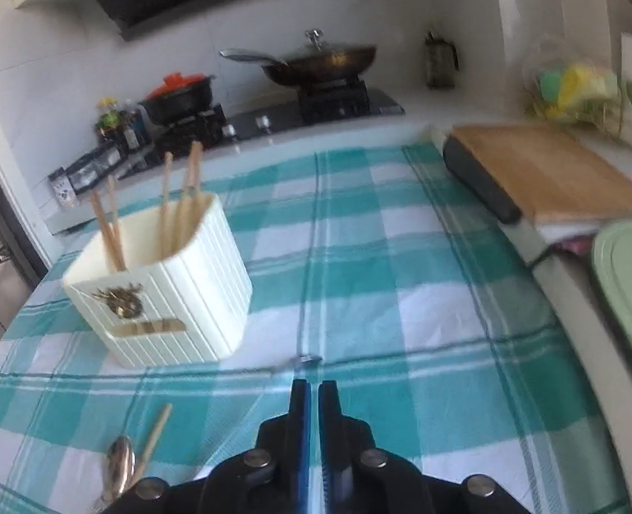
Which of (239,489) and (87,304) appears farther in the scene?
(87,304)

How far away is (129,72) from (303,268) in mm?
1202

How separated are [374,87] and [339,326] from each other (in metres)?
1.01

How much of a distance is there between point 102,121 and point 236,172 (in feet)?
2.41

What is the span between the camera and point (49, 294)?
52.5 centimetres

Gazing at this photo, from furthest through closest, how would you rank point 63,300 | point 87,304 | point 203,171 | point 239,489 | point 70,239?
point 70,239 → point 203,171 → point 63,300 → point 87,304 → point 239,489

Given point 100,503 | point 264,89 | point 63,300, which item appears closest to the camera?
point 100,503

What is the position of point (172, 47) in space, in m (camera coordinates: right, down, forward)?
(-0.511, -0.787, 1.020)

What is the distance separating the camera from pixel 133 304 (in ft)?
0.89

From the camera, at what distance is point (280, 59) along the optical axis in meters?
0.71

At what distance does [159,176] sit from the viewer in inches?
28.39

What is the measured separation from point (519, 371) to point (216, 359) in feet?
0.91

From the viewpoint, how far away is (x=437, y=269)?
36.0cm

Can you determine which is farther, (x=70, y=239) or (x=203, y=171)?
(x=70, y=239)

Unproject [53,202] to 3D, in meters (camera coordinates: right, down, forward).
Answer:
(-0.774, -0.189, 0.802)

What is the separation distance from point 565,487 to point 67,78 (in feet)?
4.86

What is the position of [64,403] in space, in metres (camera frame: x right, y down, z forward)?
(-0.298, 0.163, 0.299)

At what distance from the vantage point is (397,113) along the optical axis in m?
0.72

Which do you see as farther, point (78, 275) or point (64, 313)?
point (64, 313)

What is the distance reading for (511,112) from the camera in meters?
0.67

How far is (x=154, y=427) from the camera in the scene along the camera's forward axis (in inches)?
10.35

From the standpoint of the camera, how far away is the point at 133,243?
369 mm

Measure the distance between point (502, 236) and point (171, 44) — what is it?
1238 mm
